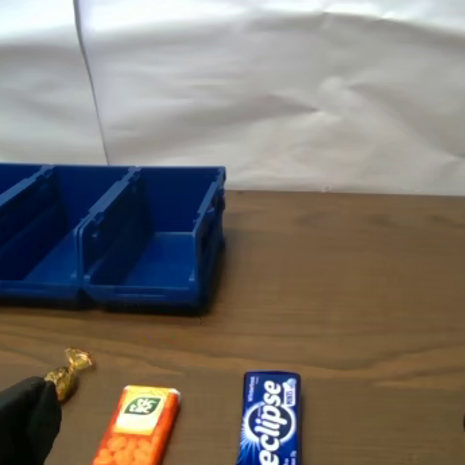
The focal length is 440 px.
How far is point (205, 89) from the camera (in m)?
0.56
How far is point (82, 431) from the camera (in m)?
0.29
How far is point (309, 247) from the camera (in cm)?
49.1
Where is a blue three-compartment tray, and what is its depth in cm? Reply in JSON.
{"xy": [57, 233], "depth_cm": 49.4}
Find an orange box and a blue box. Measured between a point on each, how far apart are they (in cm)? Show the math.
Orange box: pixel (128, 457), depth ≈ 25.3 cm
Blue box: pixel (270, 445), depth ≈ 25.1 cm
Gap across the image ≈ 8.2 cm
Depth gap = 25.3 - 25.1 = 0.2 cm
Straight-line distance = √(gap across the image² + depth gap²) = √(8.2² + 0.2²) = 8.2 cm
